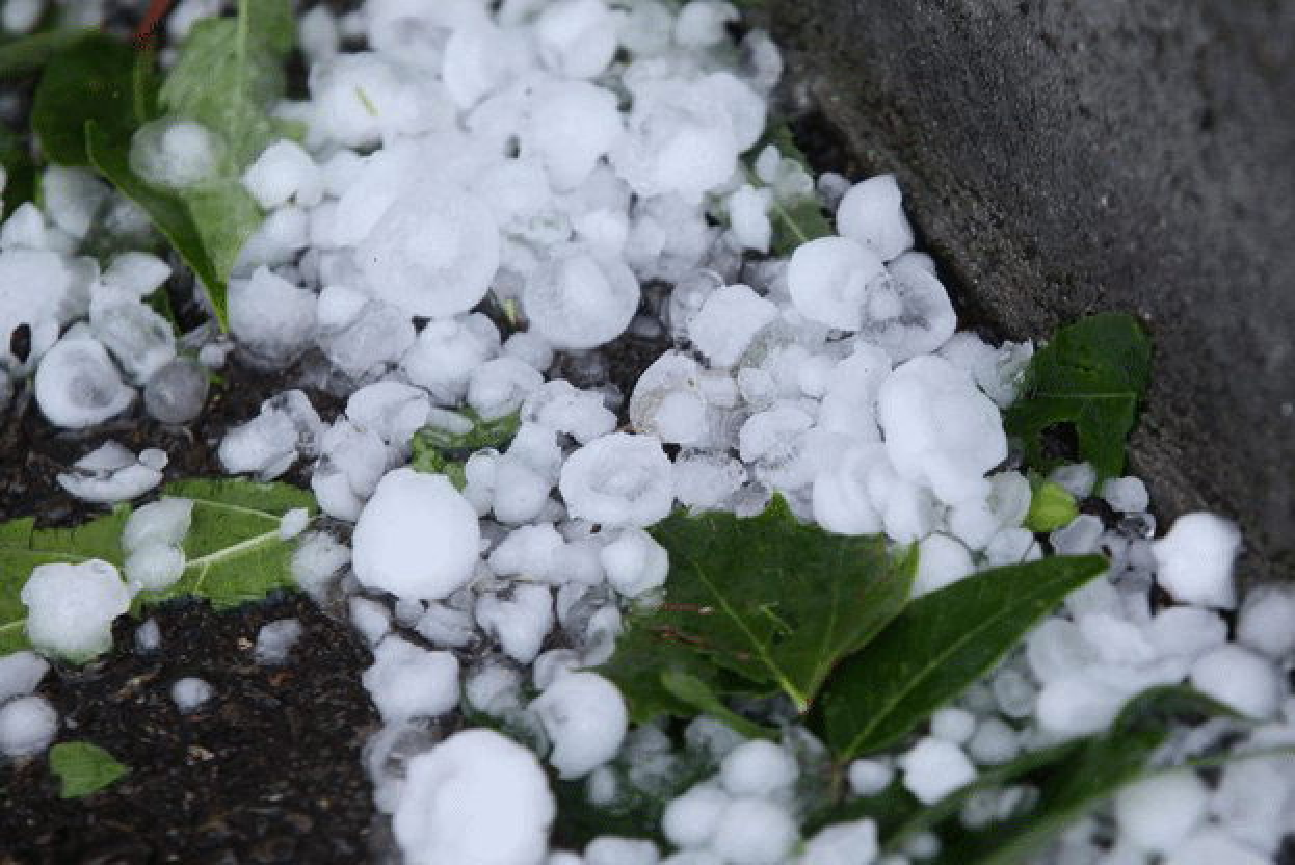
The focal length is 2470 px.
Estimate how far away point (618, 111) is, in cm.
40.8
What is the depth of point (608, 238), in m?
0.39
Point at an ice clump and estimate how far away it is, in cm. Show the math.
Location: (416, 537)
Edges: (410, 597), (423, 475)
Size in pixels = sqrt((423 - 410)^2 + (597 - 475)^2) = 123 px
Actual size: about 1.7 cm
Distance from the camera = focal length * actual size / size in pixels = 2470 * 1.7 / 123 = 34.1 cm
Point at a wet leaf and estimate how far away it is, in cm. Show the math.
Location: (761, 604)
Edges: (622, 639), (913, 572)
Size in pixels = sqrt((913 - 622)^2 + (639 - 572)^2) = 299 px
Actual size: about 4.0 cm
Distance from the camera = focal length * actual size / size in pixels = 2470 * 4.0 / 299 = 33.0 cm
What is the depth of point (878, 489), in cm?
34.3
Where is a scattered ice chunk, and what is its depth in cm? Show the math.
Location: (940, 429)
Edges: (901, 367), (984, 495)
Size in pixels = sqrt((984 - 901)^2 + (495 - 367)^2) = 153 px
Actual size: about 2.2 cm
Distance from the camera = focal length * actual size / size in pixels = 2470 * 2.2 / 153 = 35.5 cm
